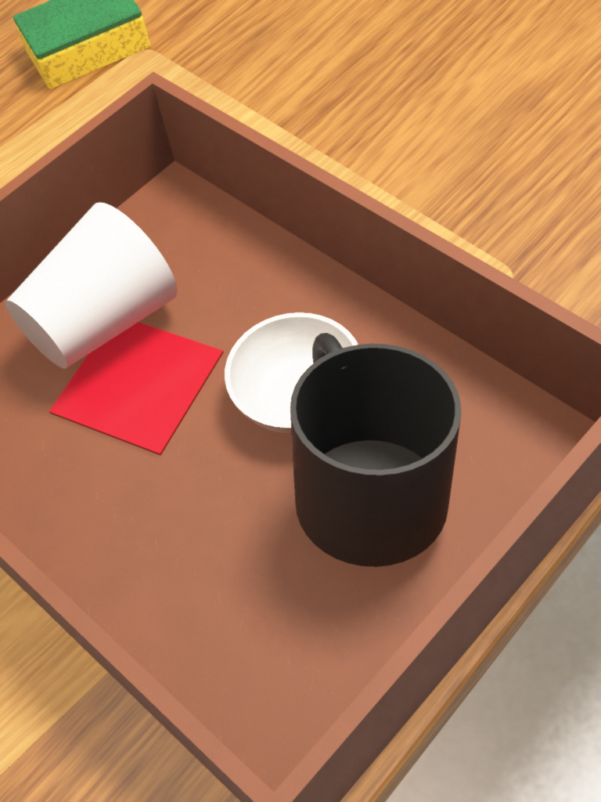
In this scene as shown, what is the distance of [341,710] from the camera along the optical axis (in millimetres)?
546

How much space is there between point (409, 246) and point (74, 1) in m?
0.398

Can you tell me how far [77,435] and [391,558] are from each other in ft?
0.727

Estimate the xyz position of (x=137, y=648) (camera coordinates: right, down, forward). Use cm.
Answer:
(-8.9, 13.5, 57.8)

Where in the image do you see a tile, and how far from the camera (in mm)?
(138, 386), 671 mm

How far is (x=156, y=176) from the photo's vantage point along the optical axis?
77.5 centimetres

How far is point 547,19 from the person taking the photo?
826mm

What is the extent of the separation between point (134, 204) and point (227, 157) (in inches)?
3.38

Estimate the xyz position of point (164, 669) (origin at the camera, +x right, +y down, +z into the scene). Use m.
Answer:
(-0.073, 0.144, 0.570)

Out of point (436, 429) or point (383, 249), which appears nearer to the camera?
point (436, 429)

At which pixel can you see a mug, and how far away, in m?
[372,431], 0.605 m

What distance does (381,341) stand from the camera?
0.672 m

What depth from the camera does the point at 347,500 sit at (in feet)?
1.707

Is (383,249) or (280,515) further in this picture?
(383,249)

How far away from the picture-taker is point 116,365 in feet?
2.238

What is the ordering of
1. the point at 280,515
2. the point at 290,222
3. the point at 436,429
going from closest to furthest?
the point at 436,429
the point at 280,515
the point at 290,222

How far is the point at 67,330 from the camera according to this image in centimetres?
63.7

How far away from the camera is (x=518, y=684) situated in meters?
1.368

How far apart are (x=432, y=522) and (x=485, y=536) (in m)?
0.053
